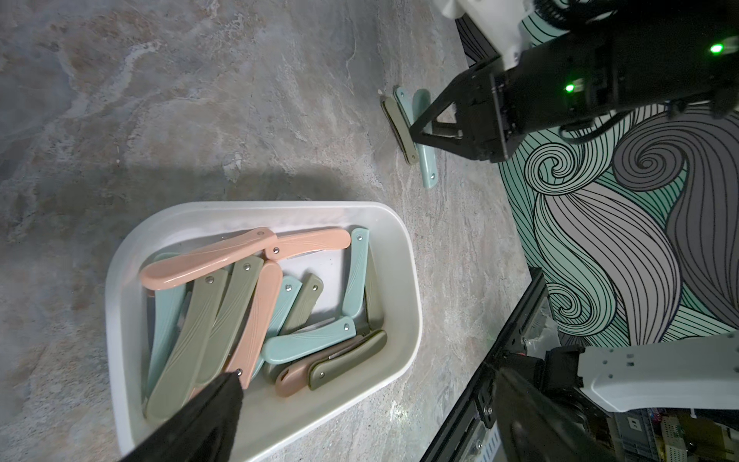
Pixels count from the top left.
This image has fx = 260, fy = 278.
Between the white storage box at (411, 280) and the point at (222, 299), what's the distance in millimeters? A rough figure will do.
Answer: ~183 millimeters
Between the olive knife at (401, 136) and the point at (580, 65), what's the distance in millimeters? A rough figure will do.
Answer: ~245 millimeters
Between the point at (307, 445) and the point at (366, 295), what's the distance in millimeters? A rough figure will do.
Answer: ~150 millimeters
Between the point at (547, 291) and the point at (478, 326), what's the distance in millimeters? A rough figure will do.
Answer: ~346 millimeters
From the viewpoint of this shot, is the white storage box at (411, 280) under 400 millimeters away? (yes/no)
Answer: yes
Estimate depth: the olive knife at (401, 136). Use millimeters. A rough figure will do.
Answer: ~396 millimeters
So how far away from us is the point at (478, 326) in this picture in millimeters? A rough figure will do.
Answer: ~464 millimeters
